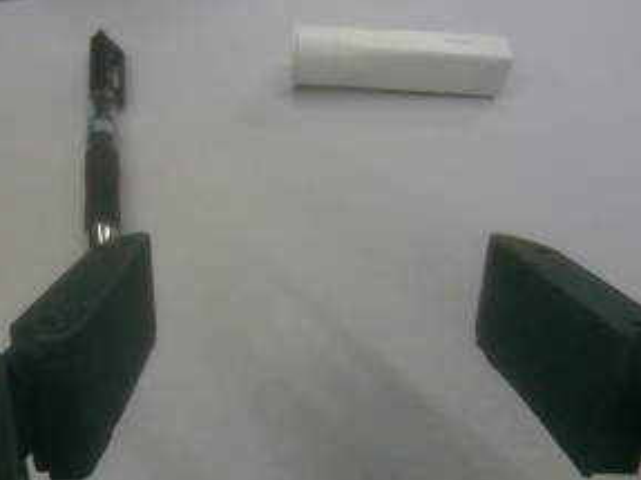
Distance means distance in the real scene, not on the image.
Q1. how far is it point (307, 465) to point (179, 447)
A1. around 32 mm

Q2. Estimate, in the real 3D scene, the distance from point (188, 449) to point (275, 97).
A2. around 147 mm

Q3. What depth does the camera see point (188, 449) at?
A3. around 119 mm

